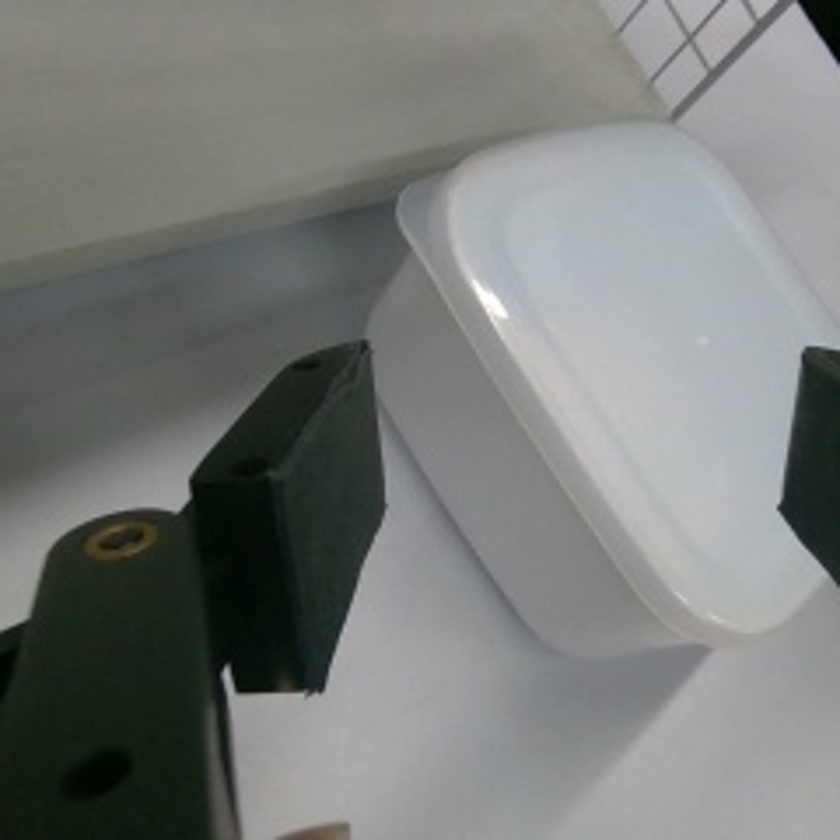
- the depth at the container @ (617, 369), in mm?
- Close to 166 millimetres.
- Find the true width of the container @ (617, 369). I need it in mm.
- Around 119 millimetres across.
